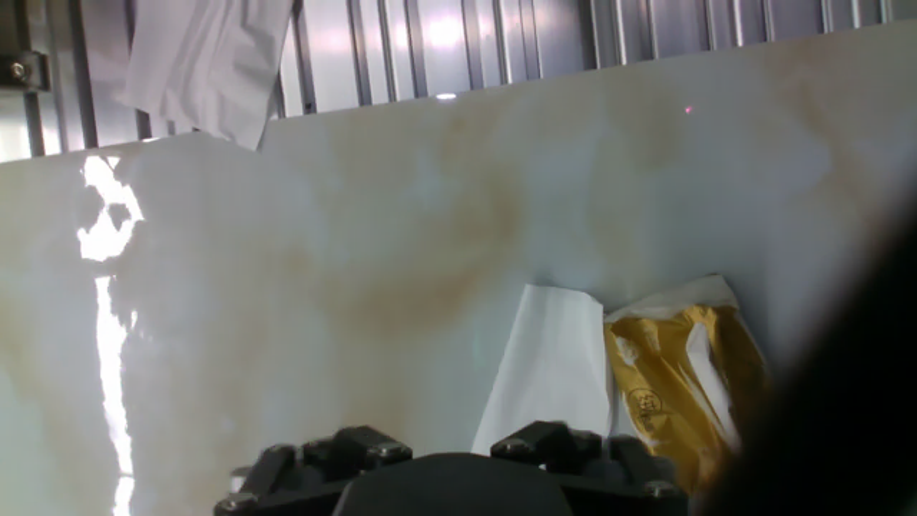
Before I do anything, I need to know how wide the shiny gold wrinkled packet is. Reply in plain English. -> Probably around 9.1 centimetres.
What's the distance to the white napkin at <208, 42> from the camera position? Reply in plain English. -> It's 44.7 centimetres away.
